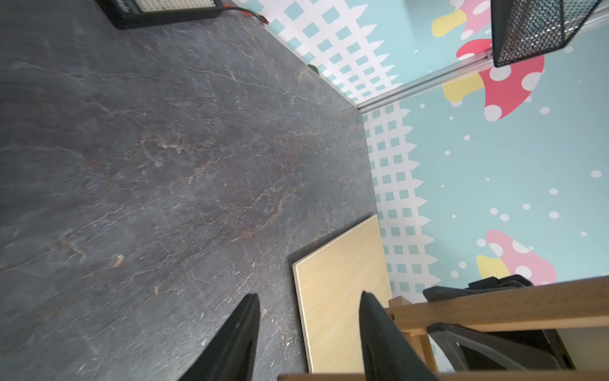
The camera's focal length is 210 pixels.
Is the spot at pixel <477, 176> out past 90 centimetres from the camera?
no
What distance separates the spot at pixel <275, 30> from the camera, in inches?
about 17.1 inches
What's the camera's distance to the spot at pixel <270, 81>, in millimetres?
about 367 millimetres
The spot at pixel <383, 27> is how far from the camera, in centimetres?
about 48.3 centimetres
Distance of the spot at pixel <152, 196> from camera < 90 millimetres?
no
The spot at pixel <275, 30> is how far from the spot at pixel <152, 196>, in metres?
about 0.395 metres
